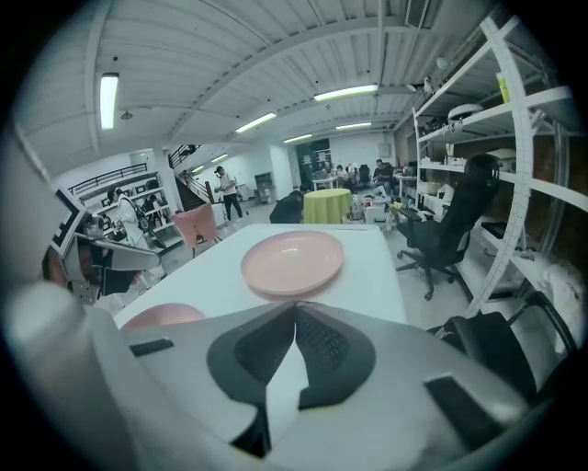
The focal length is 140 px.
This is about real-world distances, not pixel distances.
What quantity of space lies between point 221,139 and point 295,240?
17.367 feet

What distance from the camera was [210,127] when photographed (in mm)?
3009

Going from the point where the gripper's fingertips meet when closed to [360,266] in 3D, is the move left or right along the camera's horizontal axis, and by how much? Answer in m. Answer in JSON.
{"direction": "right", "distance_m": 0.156}

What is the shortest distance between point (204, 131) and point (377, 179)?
5.187 m

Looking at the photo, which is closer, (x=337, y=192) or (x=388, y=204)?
(x=337, y=192)

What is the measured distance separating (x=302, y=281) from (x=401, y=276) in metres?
1.380

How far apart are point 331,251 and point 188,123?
428.6cm

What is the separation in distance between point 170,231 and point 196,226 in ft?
8.041

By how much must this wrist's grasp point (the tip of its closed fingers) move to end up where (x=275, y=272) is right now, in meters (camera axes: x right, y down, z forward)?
(-0.041, 0.047, 0.217)

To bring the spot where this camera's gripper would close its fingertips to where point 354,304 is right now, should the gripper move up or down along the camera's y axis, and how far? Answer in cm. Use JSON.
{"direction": "down", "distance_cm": 7.1}

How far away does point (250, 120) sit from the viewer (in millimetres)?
3312

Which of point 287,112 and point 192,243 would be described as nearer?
point 192,243

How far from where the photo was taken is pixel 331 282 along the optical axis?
26.4cm

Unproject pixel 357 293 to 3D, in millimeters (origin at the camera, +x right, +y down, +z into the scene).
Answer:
(114, 114, 227)

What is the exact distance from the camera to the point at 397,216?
1.932 meters

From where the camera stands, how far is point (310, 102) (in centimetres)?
275.3

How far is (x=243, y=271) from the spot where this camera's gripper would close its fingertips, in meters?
0.228

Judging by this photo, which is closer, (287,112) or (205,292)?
(205,292)

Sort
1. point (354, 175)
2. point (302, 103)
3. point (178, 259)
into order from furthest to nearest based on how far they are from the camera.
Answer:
point (354, 175)
point (302, 103)
point (178, 259)

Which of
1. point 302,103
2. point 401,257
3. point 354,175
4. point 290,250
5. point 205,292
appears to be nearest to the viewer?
point 205,292

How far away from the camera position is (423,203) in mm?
2335

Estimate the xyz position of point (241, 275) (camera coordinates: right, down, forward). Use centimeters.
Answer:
(-13.6, 11.2, 32.8)

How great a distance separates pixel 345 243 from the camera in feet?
1.294

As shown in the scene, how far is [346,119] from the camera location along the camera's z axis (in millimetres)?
3983

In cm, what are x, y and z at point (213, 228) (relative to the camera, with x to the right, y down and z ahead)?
(-130.4, -4.2, 203.6)

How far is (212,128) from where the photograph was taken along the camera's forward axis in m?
3.105

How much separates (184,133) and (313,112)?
3837 mm
